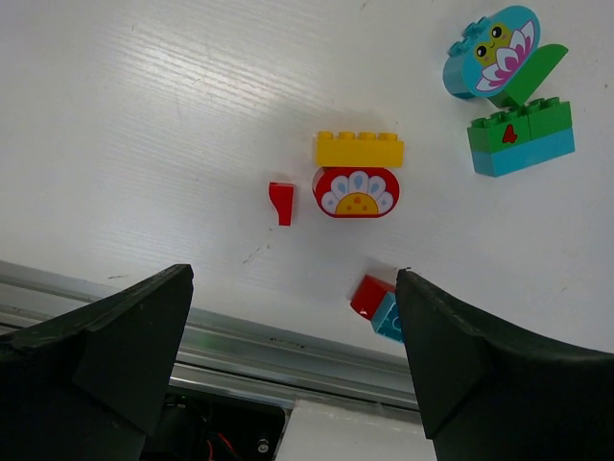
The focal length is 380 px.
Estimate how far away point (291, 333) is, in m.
0.349
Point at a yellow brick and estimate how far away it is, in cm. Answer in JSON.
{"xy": [367, 149], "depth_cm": 27.2}
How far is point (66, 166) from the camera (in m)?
0.291
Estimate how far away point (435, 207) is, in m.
0.321
